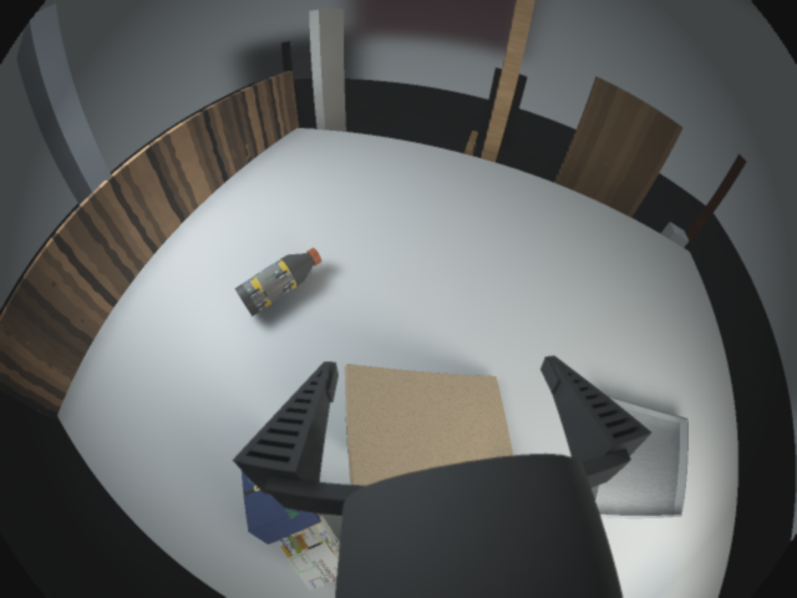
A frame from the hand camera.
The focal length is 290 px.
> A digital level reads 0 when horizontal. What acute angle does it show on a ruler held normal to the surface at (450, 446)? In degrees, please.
64
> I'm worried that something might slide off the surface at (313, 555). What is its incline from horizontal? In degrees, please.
0
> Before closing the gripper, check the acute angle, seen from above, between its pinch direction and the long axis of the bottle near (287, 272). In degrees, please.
44
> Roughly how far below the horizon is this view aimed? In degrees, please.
55
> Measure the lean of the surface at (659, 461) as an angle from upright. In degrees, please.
90
